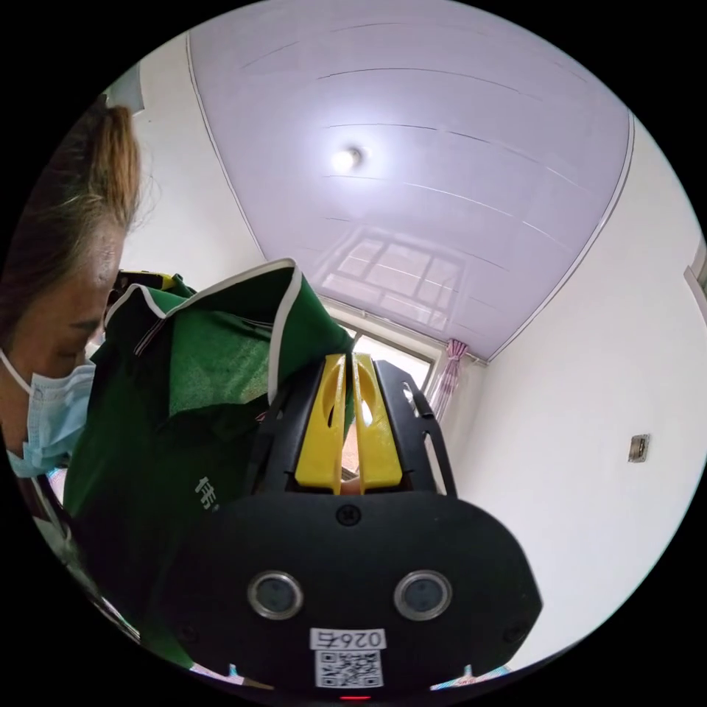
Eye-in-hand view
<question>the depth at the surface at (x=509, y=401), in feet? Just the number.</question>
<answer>5.2</answer>
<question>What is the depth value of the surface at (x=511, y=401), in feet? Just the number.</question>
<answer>5.1</answer>
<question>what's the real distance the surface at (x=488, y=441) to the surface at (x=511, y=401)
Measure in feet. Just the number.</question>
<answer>1.5</answer>
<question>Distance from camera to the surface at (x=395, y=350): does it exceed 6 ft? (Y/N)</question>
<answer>Y</answer>
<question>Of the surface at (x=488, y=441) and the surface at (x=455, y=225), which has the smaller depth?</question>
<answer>surface at (x=455, y=225)</answer>
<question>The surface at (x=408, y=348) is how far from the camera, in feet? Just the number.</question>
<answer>10.4</answer>
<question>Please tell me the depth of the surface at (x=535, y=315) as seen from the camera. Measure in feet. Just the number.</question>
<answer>4.9</answer>
